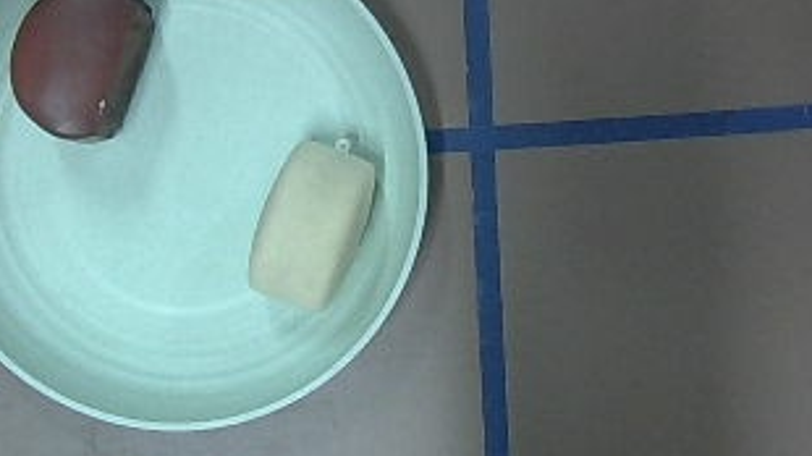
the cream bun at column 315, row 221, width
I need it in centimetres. roughly 4.0 cm
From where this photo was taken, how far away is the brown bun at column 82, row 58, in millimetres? roughly 453 mm
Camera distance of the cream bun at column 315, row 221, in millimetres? roughly 456 mm
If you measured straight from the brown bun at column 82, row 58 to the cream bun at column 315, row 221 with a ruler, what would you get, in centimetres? roughly 10.6 cm
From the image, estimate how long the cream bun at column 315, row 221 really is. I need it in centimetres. roughly 7.2 cm
